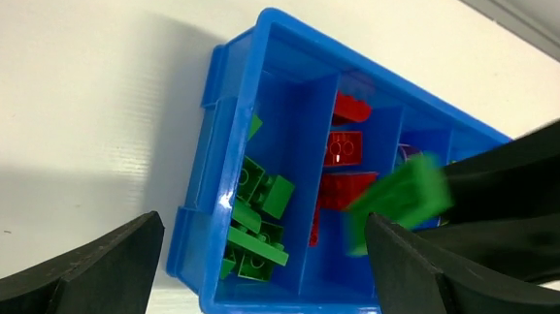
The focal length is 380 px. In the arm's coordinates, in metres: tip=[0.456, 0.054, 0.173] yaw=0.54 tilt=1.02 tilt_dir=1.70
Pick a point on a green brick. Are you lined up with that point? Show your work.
Green brick: at (412, 195)
Spot straight below the gripper: (152, 205)
Offset right in the image ≈ 0.088 m
Offset up in the image ≈ 0.008 m
Image right, in the arm's axes = (cos(yaw), sin(yaw)) = (cos(0.54), sin(0.54)) = (0.858, 0.514)
Image up, in the arm's axes = (-sin(yaw), cos(yaw)) = (-0.514, 0.858)
Move = offset right × image right + offset up × image up = 0.088 × (0.858, 0.514) + 0.008 × (-0.514, 0.858) = (0.071, 0.052) m
Goal = tip + move = (0.456, 0.054) + (0.071, 0.052) = (0.527, 0.106) m
Length of the move = √(0.071² + 0.052²) = 0.088 m
Lined up (within 0.02 m)? 0.088 ≥ 0.02, so no
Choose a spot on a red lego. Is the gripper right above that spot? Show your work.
Red lego: at (344, 151)
Spot straight below the gripper: (152, 205)
Offset right in the image ≈ 0.167 m
Offset up in the image ≈ 0.045 m
Image right, in the arm's axes = (cos(yaw), sin(yaw)) = (cos(0.54), sin(0.54)) = (0.858, 0.514)
Image up, in the arm's axes = (-sin(yaw), cos(yaw)) = (-0.514, 0.858)
Move = offset right × image right + offset up × image up = 0.167 × (0.858, 0.514) + 0.045 × (-0.514, 0.858) = (0.120, 0.124) m
Goal = tip + move = (0.456, 0.054) + (0.120, 0.124) = (0.576, 0.178) m
Length of the move = √(0.120² + 0.124²) = 0.173 m
Lined up (within 0.02 m)? 0.173 ≥ 0.02, so no
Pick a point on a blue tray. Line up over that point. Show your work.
Blue tray: at (280, 72)
Spot straight below the gripper: (152, 205)
Offset right in the image ≈ 0.103 m
Offset up in the image ≈ 0.112 m
Image right, in the arm's axes = (cos(yaw), sin(yaw)) = (cos(0.54), sin(0.54)) = (0.858, 0.514)
Image up, in the arm's axes = (-sin(yaw), cos(yaw)) = (-0.514, 0.858)
Move = offset right × image right + offset up × image up = 0.103 × (0.858, 0.514) + 0.112 × (-0.514, 0.858) = (0.031, 0.149) m
Goal = tip + move = (0.456, 0.054) + (0.031, 0.149) = (0.487, 0.203) m
Length of the move = √(0.031² + 0.149²) = 0.152 m
Lined up before moving (within 0.02 m)? 0.152 ≥ 0.02, so no
